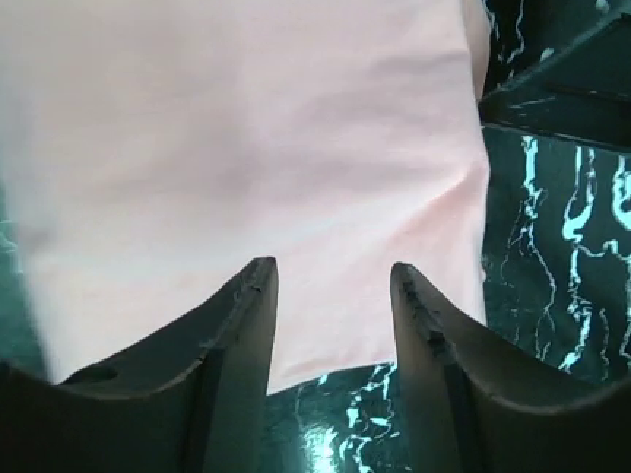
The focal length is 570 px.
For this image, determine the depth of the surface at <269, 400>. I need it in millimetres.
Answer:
343 millimeters
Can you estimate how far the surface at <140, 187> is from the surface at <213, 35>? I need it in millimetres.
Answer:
73 millimeters
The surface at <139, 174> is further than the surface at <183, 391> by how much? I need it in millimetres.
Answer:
182 millimeters
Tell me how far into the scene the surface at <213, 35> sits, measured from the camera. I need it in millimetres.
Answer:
242 millimeters
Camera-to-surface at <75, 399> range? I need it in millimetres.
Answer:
43 millimeters
